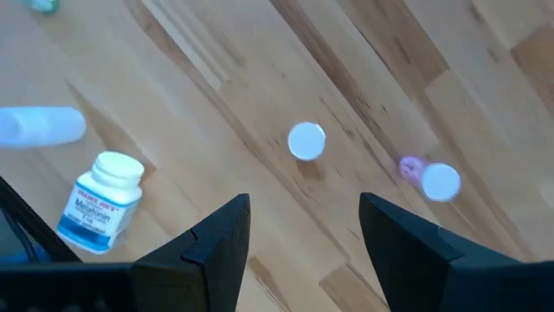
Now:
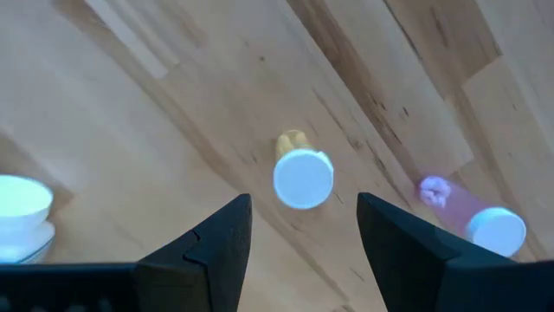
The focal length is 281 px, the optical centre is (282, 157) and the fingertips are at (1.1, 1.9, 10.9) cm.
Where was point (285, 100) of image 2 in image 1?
[299, 102]
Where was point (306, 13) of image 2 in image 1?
[311, 44]
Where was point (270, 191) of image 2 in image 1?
[288, 166]
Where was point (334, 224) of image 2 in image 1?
[336, 193]
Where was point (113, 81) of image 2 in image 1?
[188, 91]
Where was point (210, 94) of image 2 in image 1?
[249, 99]
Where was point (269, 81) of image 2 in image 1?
[288, 90]
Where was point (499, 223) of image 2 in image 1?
[440, 172]
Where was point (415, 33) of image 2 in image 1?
[386, 55]
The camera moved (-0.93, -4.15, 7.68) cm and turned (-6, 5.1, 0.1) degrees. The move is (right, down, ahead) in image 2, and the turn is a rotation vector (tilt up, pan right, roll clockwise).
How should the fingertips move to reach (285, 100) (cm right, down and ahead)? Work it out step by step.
In image 1: (299, 102)
Lens distortion: small
Without the rotation = (299, 102) rotated by (6, -5.1, -0.1) degrees = (274, 71)
Parallax in y = 71 - 100 = -29 px
Pixels from centre = 71 - 157 = -86 px
Depth = (focal length * move down - pixels from centre * move ahead) / parallax = (281 * (-4.15) - (-86) * 7.68) / (-29) = (-1166.15 - (-660.48)) / (-29) = -505.67 / (-29) = 17.4 cm
Right of the camera = (x - centre x) * depth / focal length = (285 - 282) * 17.4 / 281 = 0.2 cm
Down from the camera = (y - centre y) * depth / focal length = (100 - 157) * 17.4 / 281 = -3.5 cm
From the fingertips = (right, down, depth) - fingertips = (0.2, -3.5, 17.4) - (1.1, 1.9, 10.9) = (-0.9, -5.4, 6.5) cm
Is that point where the fingertips would close? no
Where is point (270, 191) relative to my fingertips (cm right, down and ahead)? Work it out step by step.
In image 1: (288, 166)
Lens distortion: small
Without the rotation = (288, 166) rotated by (6, -5.1, -0.1) degrees = (263, 137)
Parallax in y = 137 - 191 = -54 px
Pixels from centre = 137 - 157 = -20 px
Depth = (focal length * move down - pixels from centre * move ahead) / parallax = (281 * (-4.15) - (-20) * 7.68) / (-54) = (-1166.15 - (-153.6)) / (-54) = -1012.55 / (-54) = 18.8 cm
Right of the camera = (x - centre x) * depth / focal length = (270 - 282) * 18.8 / 281 = -0.8 cm
Down from the camera = (y - centre y) * depth / focal length = (191 - 157) * 18.8 / 281 = 2.3 cm
From the fingertips = (right, down, depth) - fingertips = (-0.8, 2.3, 18.8) - (1.1, 1.9, 10.9) = (-1.9, 0.4, 7.9) cm
Is that point where the fingertips would close? no
